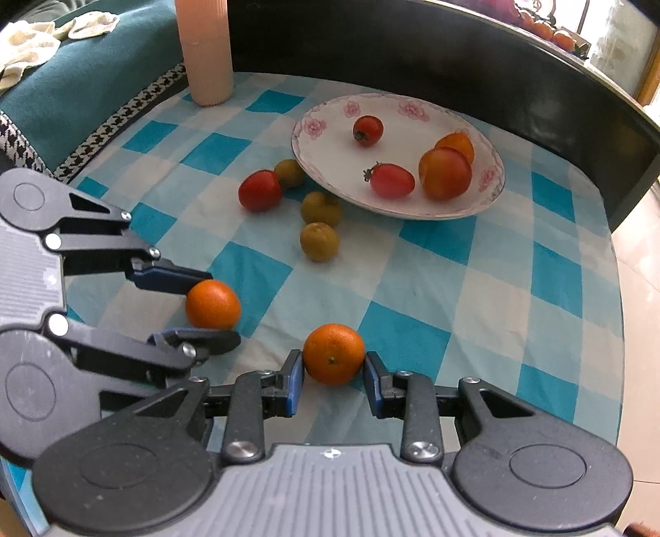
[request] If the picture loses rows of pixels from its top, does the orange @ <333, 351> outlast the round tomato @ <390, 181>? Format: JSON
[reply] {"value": "yes"}
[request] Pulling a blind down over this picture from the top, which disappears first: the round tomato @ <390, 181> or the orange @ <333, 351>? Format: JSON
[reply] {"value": "the round tomato"}
